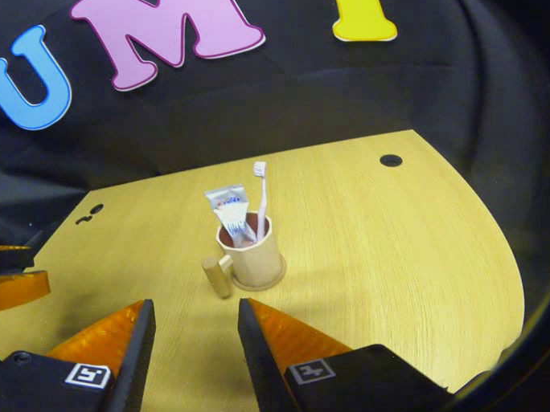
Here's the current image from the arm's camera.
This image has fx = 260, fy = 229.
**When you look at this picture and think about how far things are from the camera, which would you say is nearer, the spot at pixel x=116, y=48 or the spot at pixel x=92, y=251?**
the spot at pixel x=116, y=48

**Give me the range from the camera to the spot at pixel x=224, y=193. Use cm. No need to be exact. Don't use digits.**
thirty-one centimetres

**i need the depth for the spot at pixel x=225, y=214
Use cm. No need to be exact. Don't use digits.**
thirty-three centimetres

